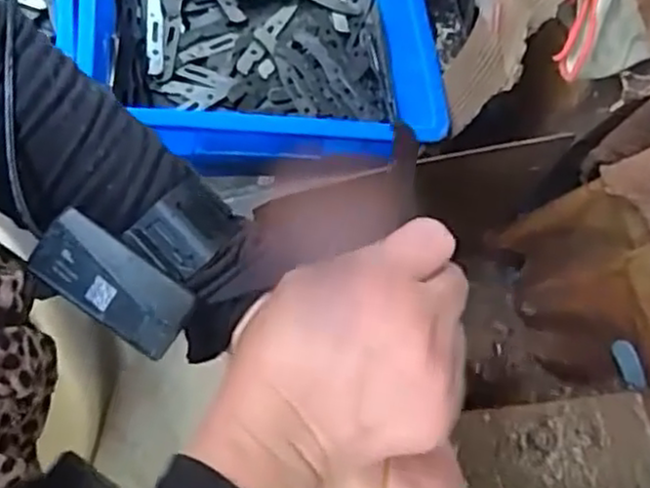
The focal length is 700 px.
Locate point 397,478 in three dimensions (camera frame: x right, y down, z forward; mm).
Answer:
(30, 101, 322)

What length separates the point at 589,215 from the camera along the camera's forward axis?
1.571 ft

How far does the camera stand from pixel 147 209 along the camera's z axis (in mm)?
305

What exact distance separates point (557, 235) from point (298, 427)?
316 mm

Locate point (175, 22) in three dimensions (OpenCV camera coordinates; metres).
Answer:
(-0.148, -0.218, 0.654)

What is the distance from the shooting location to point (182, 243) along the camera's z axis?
1.016 ft

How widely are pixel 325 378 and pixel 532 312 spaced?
1.235ft

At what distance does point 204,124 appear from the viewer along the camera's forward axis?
1.752 ft

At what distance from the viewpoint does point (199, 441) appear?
0.915ft

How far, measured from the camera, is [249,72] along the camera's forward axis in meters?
0.640

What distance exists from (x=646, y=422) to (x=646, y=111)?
192mm

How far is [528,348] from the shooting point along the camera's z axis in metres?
0.636

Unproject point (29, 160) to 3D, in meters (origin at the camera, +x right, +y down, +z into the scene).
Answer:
(-0.130, -0.037, 0.290)

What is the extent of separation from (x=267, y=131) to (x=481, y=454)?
0.286 meters

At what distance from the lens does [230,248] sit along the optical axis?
1.044 ft

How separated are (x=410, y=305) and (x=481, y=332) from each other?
38.8 centimetres

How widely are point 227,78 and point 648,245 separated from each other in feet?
1.268

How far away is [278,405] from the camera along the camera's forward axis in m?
0.282
